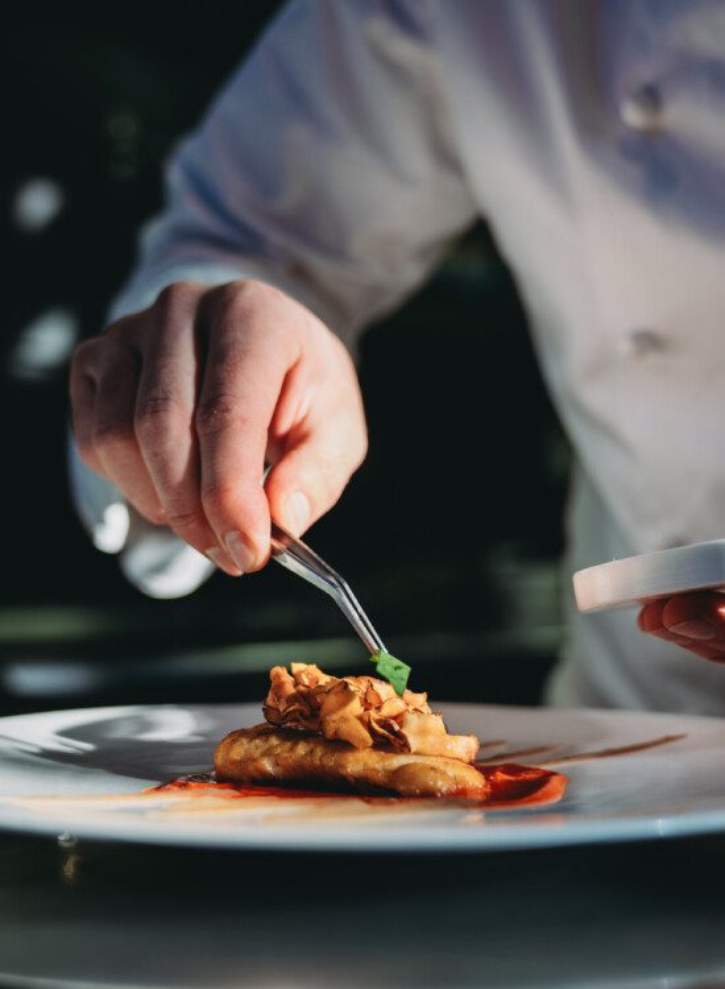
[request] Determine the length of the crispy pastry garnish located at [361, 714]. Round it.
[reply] 7 cm.
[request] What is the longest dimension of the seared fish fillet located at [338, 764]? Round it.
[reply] 9 cm.
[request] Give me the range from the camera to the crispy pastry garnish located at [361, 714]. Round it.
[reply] 56 cm.
